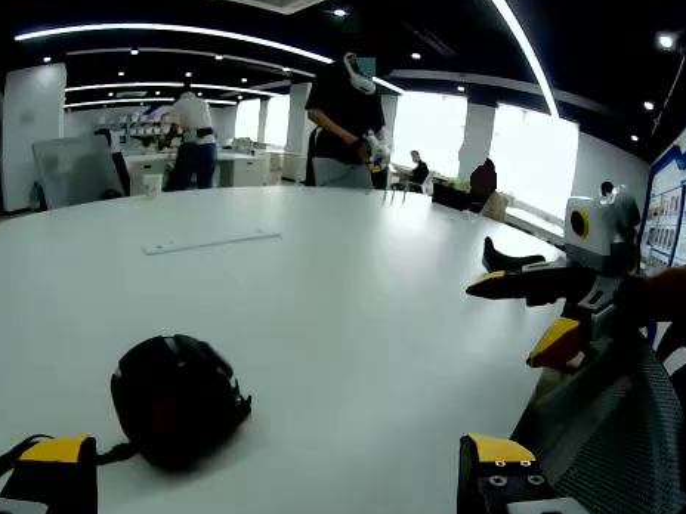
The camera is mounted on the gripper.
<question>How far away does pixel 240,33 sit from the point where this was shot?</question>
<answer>Pixel 240,33 sits about 3.560 metres away.</answer>
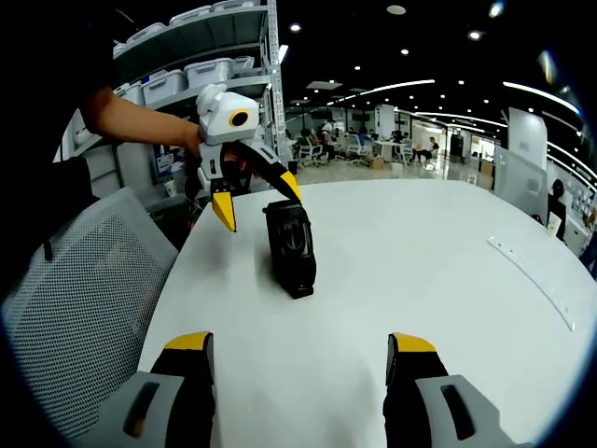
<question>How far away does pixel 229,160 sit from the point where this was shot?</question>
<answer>Pixel 229,160 sits about 0.267 metres away.</answer>
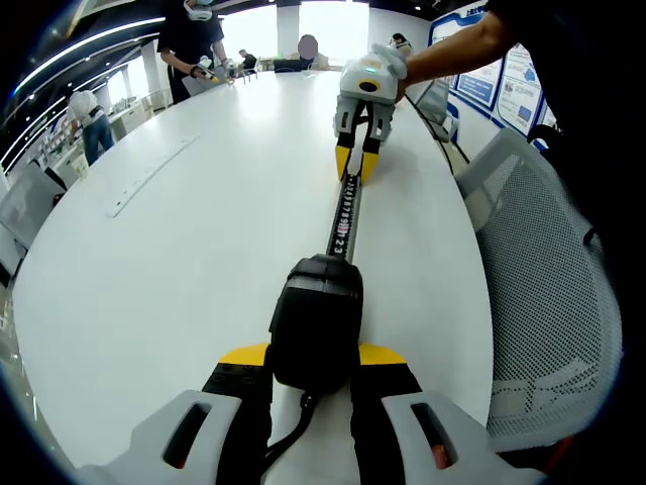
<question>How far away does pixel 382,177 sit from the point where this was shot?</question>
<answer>Pixel 382,177 sits about 0.317 metres away.</answer>
